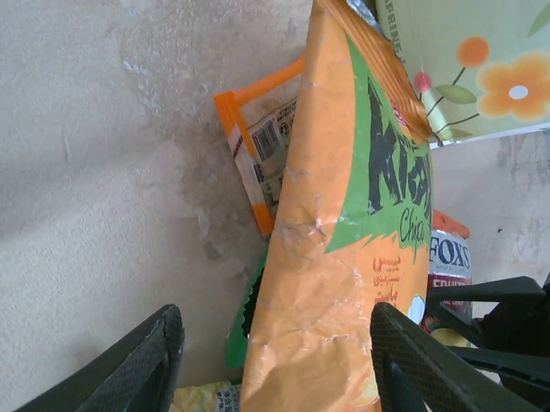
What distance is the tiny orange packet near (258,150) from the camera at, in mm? 164 mm
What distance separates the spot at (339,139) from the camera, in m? 0.113 m
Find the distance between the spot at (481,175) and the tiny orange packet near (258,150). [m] 0.330 m
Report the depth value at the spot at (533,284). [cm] 23.9 cm
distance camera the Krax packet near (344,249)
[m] 0.115 m
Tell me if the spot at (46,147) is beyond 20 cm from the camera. No
